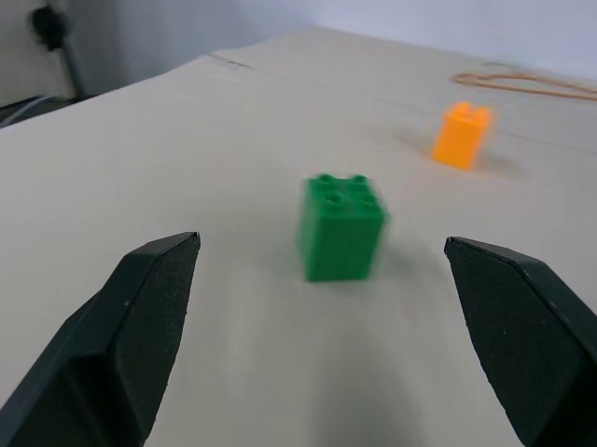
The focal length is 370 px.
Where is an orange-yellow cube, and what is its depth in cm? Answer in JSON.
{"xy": [462, 134], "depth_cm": 25.8}
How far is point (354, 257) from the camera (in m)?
0.157
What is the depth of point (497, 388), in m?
0.076
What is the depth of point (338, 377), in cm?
12.1
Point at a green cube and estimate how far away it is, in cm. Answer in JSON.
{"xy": [340, 227], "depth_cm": 14.8}
